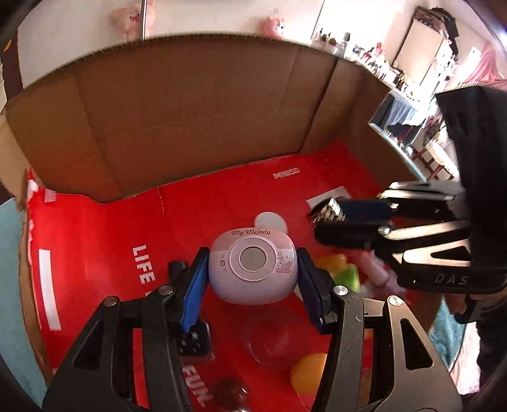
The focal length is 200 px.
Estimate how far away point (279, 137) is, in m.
0.201
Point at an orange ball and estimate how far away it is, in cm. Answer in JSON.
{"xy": [307, 365], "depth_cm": 9.6}
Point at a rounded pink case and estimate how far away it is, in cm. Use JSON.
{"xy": [259, 275], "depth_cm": 9.5}
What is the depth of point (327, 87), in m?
0.163
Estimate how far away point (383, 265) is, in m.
0.159
